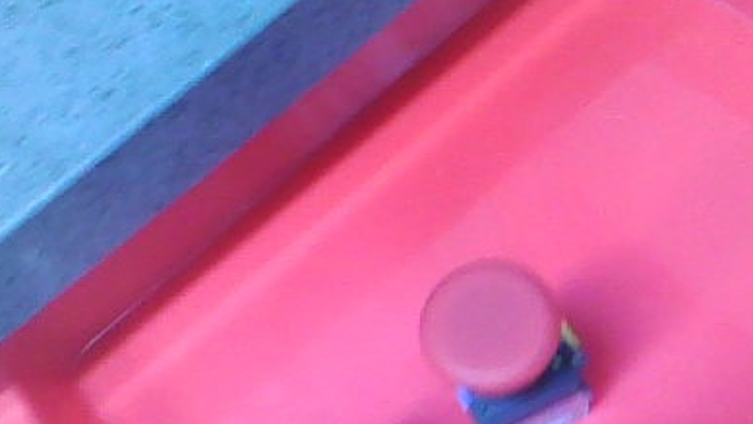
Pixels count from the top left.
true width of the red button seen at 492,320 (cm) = 3.7
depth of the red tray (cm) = 34.6
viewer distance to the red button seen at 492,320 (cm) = 25.6
